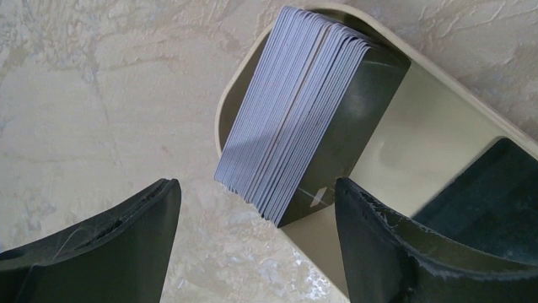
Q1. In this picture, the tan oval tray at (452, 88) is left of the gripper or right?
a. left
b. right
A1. b. right

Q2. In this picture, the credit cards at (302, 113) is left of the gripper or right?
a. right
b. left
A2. a. right

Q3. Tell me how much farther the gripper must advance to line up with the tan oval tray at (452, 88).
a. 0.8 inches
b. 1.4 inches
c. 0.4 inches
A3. b. 1.4 inches

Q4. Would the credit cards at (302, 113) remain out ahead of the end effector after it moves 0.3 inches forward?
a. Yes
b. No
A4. a. Yes

